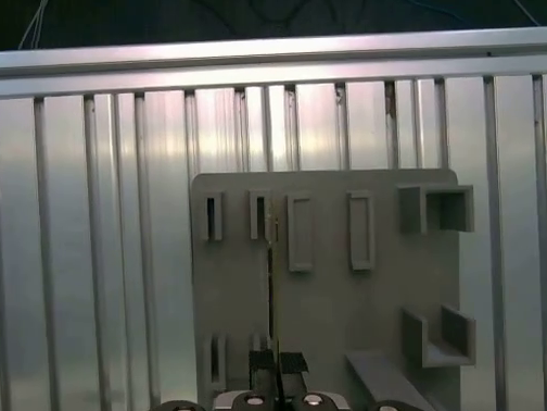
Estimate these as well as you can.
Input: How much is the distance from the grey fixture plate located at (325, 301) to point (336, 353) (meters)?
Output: about 0.042 m
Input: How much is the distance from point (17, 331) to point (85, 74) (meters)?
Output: about 0.210 m
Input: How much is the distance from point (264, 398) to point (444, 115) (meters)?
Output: about 0.300 m
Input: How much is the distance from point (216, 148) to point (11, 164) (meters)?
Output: about 0.164 m
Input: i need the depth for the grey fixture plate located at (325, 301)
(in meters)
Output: about 0.336 m
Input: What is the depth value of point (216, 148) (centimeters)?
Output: about 33.7 cm
